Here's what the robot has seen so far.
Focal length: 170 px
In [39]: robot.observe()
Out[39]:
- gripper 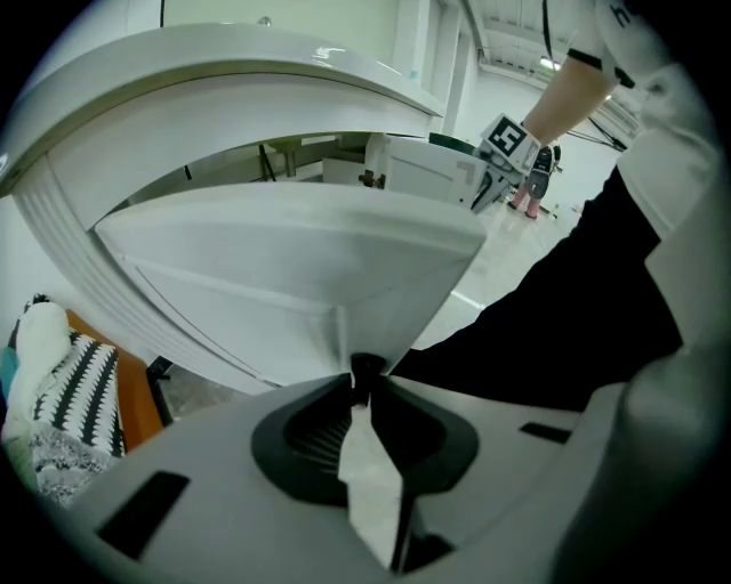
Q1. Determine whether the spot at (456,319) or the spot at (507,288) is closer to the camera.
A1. spot at (456,319)

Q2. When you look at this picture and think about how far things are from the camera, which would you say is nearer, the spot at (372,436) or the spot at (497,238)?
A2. spot at (372,436)

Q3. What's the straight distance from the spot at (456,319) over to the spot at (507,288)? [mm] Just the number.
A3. 549

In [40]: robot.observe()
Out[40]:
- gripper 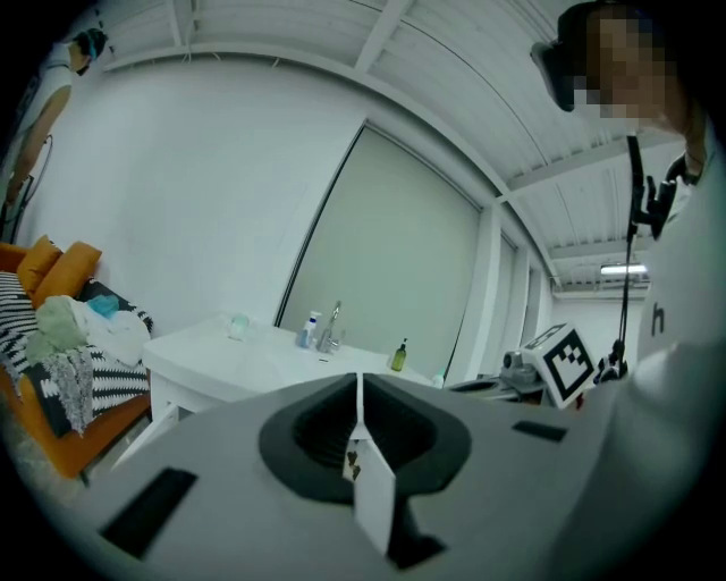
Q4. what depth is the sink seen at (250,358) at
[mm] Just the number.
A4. 465

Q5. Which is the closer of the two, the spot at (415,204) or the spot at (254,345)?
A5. spot at (254,345)

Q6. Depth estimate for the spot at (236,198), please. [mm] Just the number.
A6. 677

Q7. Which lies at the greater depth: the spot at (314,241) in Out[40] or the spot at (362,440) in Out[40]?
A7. spot at (314,241) in Out[40]

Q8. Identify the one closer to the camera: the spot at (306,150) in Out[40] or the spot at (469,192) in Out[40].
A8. spot at (306,150) in Out[40]

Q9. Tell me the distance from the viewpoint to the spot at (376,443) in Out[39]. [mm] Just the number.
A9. 487

